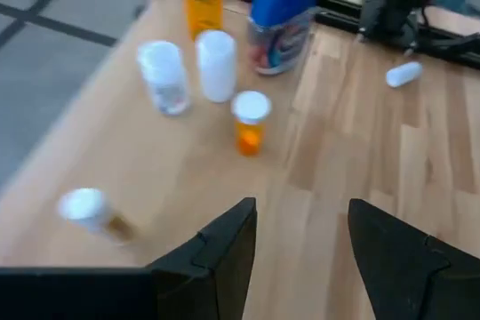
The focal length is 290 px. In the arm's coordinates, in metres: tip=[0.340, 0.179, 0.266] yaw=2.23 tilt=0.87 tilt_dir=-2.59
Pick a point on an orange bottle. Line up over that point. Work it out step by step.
Orange bottle: at (251, 122)
Spot straight below the gripper: (263, 289)
Offset right in the image ≈ -0.024 m
Offset up in the image ≈ 0.096 m
Image right, in the arm's axes = (cos(yaw), sin(yaw)) = (cos(2.23), sin(2.23)) = (-0.612, 0.790)
Image up, in the arm's axes = (-sin(yaw), cos(yaw)) = (-0.790, -0.612)
Move = offset right × image right + offset up × image up = -0.024 × (-0.612, 0.790) + 0.096 × (-0.790, -0.612) = (-0.061, -0.078) m
Target = tip + move = (0.340, 0.179) + (-0.061, -0.078) = (0.279, 0.101) m
Length of the move = √((-0.061)² + (-0.078)²) = 0.099 m
Already lined up (within 0.02 m)? 0.099 ≥ 0.02, so no
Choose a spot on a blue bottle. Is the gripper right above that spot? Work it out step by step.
Blue bottle: at (280, 36)
Spot straight below the gripper: (263, 289)
Offset right in the image ≈ -0.003 m
Offset up in the image ≈ 0.197 m
Image right, in the arm's axes = (cos(yaw), sin(yaw)) = (cos(2.23), sin(2.23)) = (-0.612, 0.790)
Image up, in the arm's axes = (-sin(yaw), cos(yaw)) = (-0.790, -0.612)
Move = offset right × image right + offset up × image up = -0.003 × (-0.612, 0.790) + 0.197 × (-0.790, -0.612) = (-0.154, -0.123) m
Target = tip + move = (0.340, 0.179) + (-0.154, -0.123) = (0.186, 0.056) m
Length of the move = √((-0.154)² + (-0.123)²) = 0.197 m
Lined up (within 0.02 m)? 0.197 ≥ 0.02, so no
